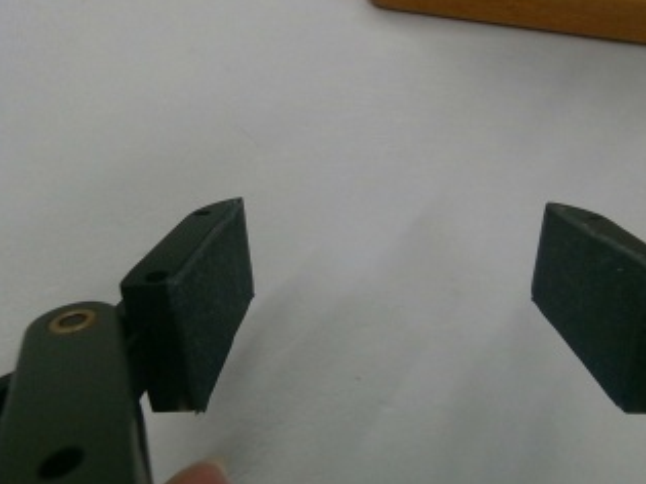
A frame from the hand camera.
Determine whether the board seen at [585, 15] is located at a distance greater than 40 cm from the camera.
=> No
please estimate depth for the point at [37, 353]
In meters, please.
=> 0.066 m
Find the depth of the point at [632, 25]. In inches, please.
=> 7.2 in
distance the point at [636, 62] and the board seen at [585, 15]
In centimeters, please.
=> 3.3 cm
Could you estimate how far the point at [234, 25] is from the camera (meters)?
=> 0.181 m
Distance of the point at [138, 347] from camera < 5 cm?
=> No
